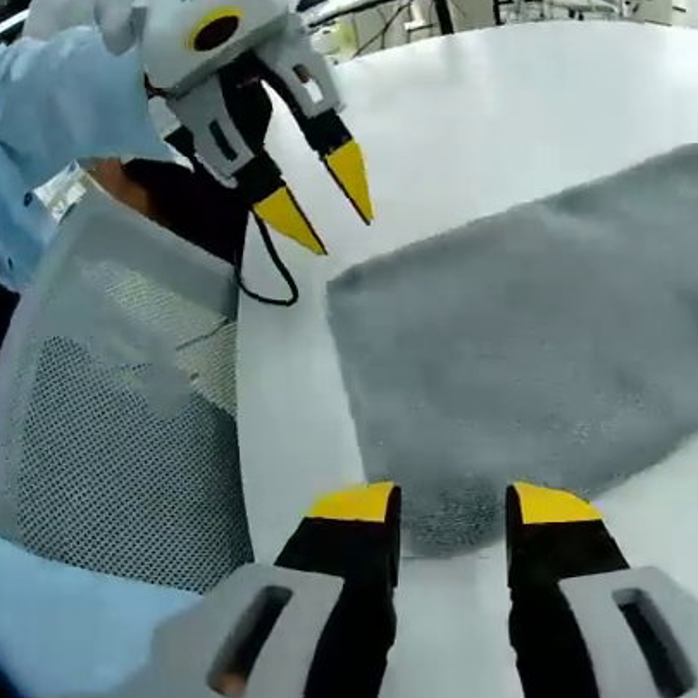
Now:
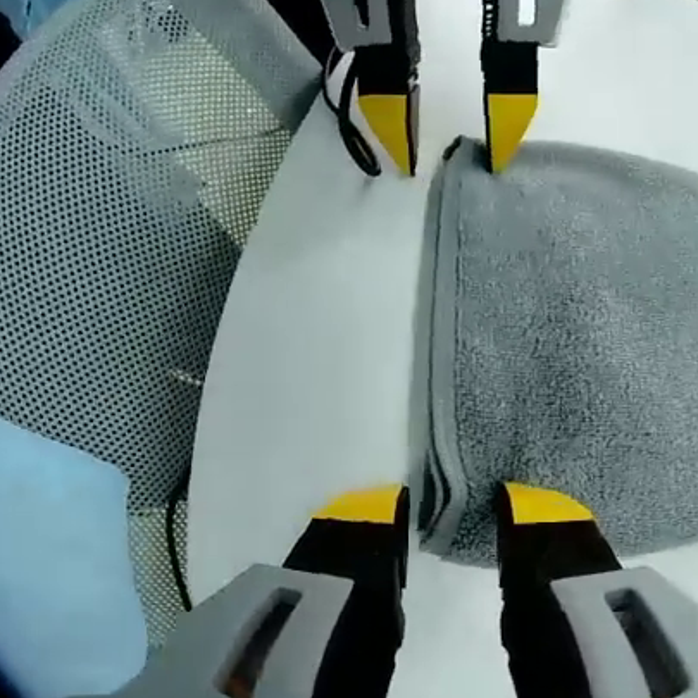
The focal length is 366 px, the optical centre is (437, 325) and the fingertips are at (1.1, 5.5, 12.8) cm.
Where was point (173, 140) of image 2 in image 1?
[156, 353]
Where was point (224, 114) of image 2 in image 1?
[184, 323]
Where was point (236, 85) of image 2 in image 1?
[183, 299]
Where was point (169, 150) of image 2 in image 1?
[157, 361]
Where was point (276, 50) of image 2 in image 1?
[198, 265]
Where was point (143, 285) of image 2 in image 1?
[175, 460]
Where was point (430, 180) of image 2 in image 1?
[325, 307]
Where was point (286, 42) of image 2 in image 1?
[201, 255]
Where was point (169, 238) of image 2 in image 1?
[181, 423]
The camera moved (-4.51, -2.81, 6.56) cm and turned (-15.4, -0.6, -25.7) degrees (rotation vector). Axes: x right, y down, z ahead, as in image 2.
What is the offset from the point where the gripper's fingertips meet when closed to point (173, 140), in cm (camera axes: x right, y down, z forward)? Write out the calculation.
Same point in image 1: (156, 353)
Lens distortion: too large to triangulate
Depth ≈ 15.2 cm
Right of the camera ≈ -15.6 cm
Down from the camera ≈ -10.9 cm
From the fingertips = (right, down, depth) - fingertips = (-15.6, -10.9, 15.2) - (1.1, 5.5, 12.8) = (-16.7, -16.4, 2.4) cm
Is that point where the fingertips would close? no
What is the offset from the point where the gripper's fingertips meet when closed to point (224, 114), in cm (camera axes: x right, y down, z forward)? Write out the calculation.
Same point in image 1: (184, 323)
Lens distortion: too large to triangulate
Depth ≈ 17.3 cm
Right of the camera ≈ -13.5 cm
Down from the camera ≈ -13.3 cm
From the fingertips = (right, down, depth) - fingertips = (-13.5, -13.3, 17.3) - (1.1, 5.5, 12.8) = (-14.6, -18.8, 4.5) cm
Is that point where the fingertips would close? no
